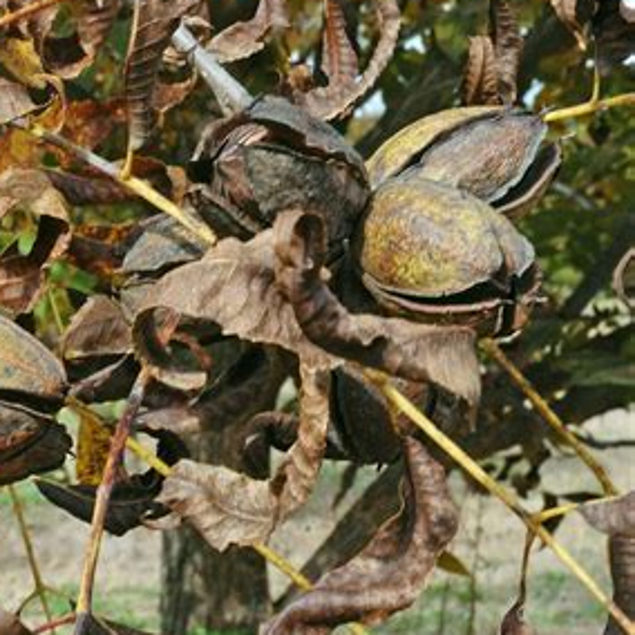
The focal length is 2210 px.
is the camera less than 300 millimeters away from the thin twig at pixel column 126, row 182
nope

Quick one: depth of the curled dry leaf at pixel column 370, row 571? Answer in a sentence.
It's roughly 448 millimeters from the lens.

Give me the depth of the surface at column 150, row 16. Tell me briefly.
467 millimeters from the camera.

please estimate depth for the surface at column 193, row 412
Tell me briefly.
Around 502 millimeters.

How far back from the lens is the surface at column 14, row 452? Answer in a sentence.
It's roughly 487 millimeters from the lens.

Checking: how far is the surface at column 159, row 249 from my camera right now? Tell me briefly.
506 millimeters or so.

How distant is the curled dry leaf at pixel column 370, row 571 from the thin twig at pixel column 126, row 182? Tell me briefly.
Just about 106 millimeters.

